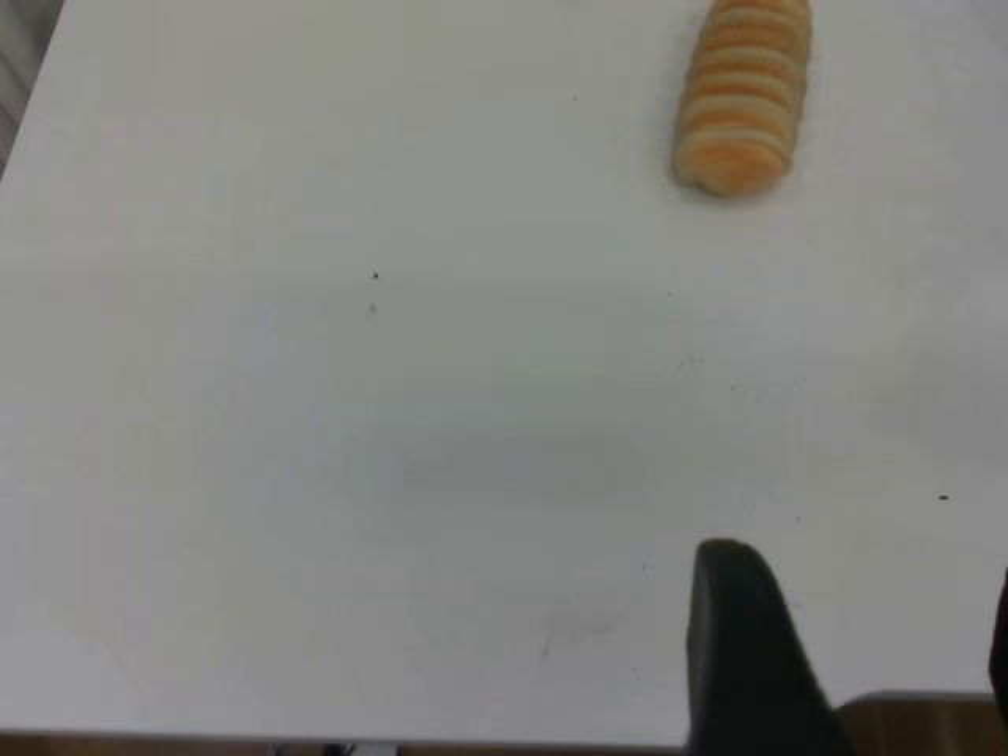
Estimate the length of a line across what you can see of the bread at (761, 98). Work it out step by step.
Actual size ≈ 6.5 cm
Edges: (685, 84), (804, 106)
Size in pixels = √((804 - 685)² + (106 - 84)²) = 121 px
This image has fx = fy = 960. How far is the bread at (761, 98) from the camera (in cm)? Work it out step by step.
Distance from the camera = focal length × actual size / size in pixels = 960 × 6.5 / 121 = 51.6 cm
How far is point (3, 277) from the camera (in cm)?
51.0
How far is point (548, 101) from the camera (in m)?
0.561
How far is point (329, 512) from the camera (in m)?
0.450
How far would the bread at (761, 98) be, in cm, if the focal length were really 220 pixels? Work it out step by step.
Distance from the camera = focal length × actual size / size in pixels = 220 × 6.5 / 121 = 11.8 cm
